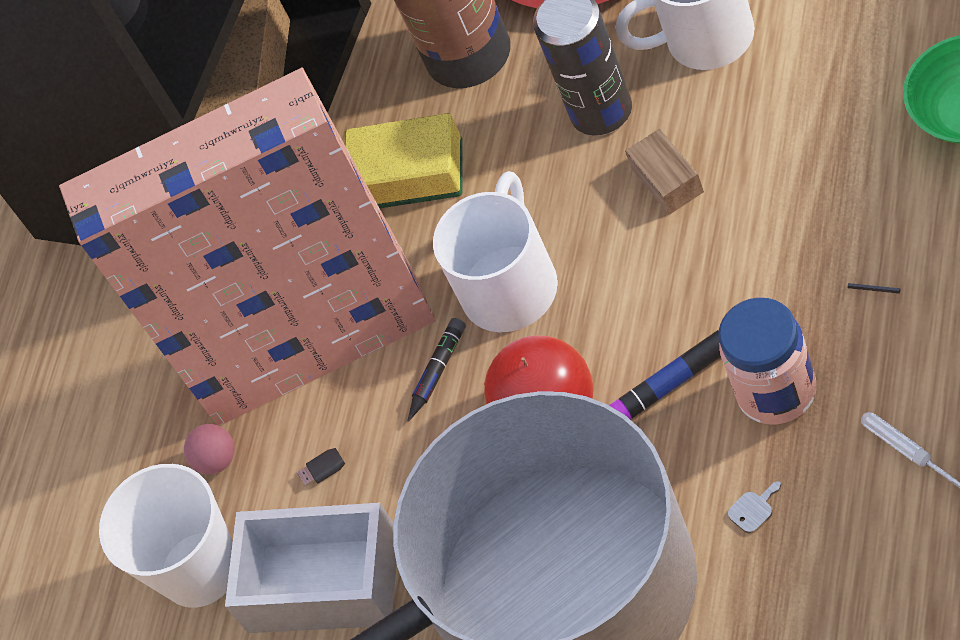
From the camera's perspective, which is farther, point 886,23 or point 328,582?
point 886,23

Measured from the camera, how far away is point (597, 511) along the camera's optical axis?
180.3 cm

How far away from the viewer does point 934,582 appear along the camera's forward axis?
5.609ft

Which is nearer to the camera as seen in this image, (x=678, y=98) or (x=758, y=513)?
(x=758, y=513)

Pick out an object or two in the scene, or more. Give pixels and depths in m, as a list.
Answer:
- bin (312, 568): 1.844 m

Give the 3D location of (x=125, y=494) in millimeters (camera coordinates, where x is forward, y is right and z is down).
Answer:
(1826, -268, 132)

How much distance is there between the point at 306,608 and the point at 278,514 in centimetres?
7.8

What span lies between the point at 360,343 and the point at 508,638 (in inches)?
11.23

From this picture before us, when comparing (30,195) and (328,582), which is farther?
(30,195)

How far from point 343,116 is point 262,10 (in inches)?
4.47

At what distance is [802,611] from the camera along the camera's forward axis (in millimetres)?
1725

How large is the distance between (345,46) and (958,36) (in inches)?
20.68

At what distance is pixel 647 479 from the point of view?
1.784 metres

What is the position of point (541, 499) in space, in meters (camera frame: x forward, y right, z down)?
(1.821, 0.046, 0.135)

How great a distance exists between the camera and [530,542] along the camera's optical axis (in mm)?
1805

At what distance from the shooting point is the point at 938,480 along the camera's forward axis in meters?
1.748

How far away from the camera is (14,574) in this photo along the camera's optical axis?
191.6cm

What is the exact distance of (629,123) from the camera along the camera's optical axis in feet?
6.498
